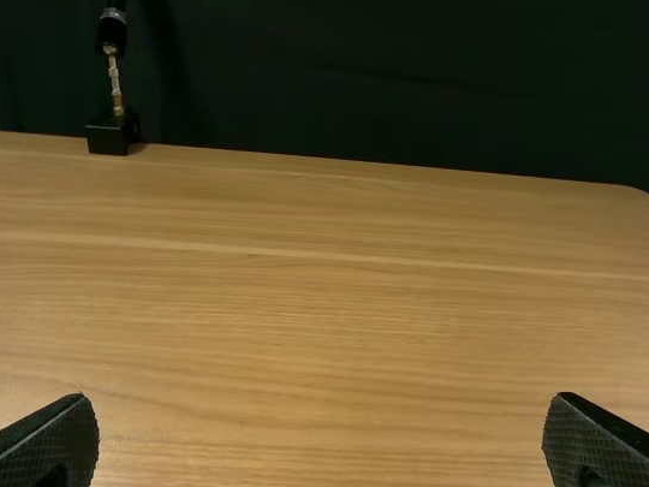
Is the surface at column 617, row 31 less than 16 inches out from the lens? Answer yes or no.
no

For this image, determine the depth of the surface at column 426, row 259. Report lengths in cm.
approx. 43.4 centimeters

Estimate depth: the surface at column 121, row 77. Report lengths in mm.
approx. 663 millimeters

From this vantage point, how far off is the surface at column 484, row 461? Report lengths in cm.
approx. 26.1 centimeters

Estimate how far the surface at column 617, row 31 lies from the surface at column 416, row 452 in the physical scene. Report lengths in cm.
approx. 61.6 centimeters

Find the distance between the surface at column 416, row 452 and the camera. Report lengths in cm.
approx. 26.1 centimeters

